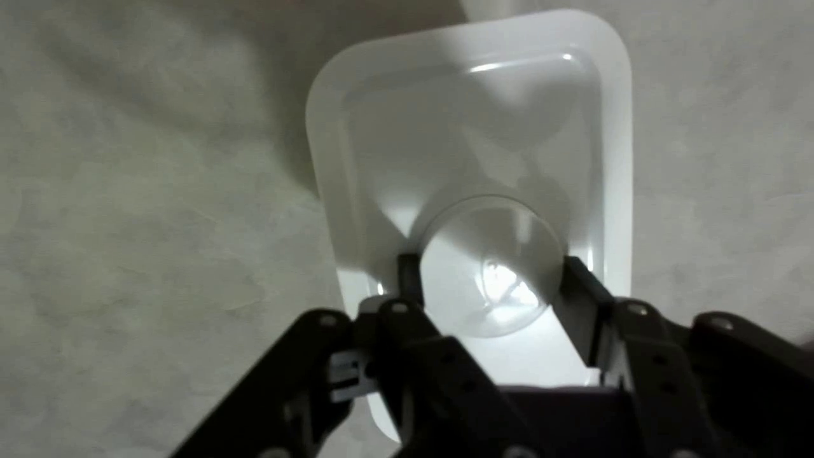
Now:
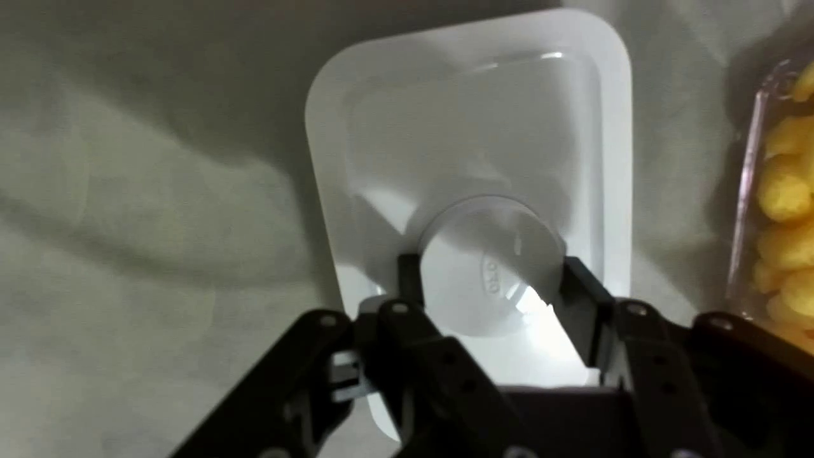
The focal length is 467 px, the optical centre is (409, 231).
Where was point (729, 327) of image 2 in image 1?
on the gripper
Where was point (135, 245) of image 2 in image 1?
out of view
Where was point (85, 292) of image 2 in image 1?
out of view
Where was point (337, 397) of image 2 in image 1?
on the gripper
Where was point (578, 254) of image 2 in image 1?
moved
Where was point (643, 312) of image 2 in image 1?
on the gripper
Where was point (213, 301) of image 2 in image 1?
[22, 197]
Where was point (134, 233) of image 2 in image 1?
out of view
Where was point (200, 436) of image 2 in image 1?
on the gripper
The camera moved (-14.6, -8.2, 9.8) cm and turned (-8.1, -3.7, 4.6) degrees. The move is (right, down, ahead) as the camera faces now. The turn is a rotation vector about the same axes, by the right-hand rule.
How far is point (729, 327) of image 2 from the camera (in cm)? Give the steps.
Same point in image 1: it moves with the camera, so can't triangulate
Depth ≈ 11.5 cm
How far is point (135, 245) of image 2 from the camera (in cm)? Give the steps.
Same point in image 1: out of view, so can't triangulate
Depth ≈ 21.0 cm
